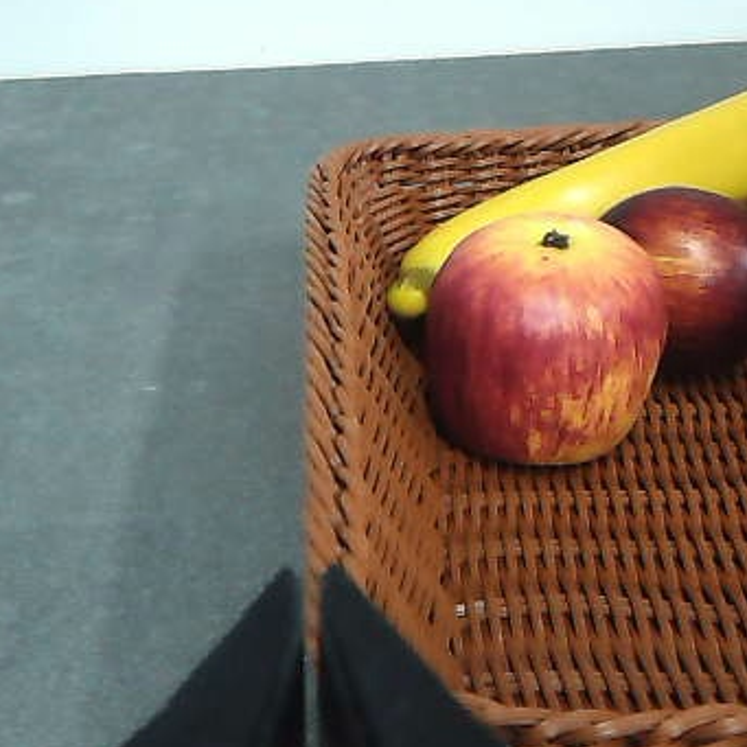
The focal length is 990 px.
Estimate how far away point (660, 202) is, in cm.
32.1
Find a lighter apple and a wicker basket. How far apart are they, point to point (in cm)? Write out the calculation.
Lighter apple: at (546, 303), depth: about 27.2 cm
Wicker basket: at (730, 614), depth: about 25.8 cm
Offset across the image: about 9.2 cm
Depth offset = 27.2 - 25.8 = 1.4 cm
Distance = sqrt(offset across the image^2 + depth offset^2) = sqrt(9.2^2 + 1.4^2) = 9.3 cm
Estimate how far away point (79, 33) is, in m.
0.670
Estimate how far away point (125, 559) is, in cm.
29.3
